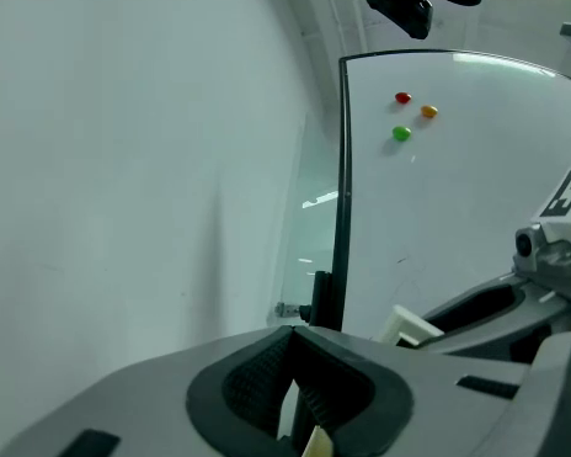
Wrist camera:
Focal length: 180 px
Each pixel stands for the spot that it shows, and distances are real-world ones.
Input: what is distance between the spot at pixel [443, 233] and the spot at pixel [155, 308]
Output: roughly 56.0 centimeters
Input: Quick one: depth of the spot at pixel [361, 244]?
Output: roughly 22.7 centimeters
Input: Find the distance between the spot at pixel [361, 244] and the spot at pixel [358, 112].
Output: roughly 25.4 centimeters
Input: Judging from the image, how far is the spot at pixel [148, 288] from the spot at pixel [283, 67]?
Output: roughly 140.8 centimeters
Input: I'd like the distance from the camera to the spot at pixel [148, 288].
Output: roughly 35.6 centimeters
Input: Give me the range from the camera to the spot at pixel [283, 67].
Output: roughly 101.9 centimeters
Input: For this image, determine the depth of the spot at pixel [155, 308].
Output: roughly 36.4 centimeters
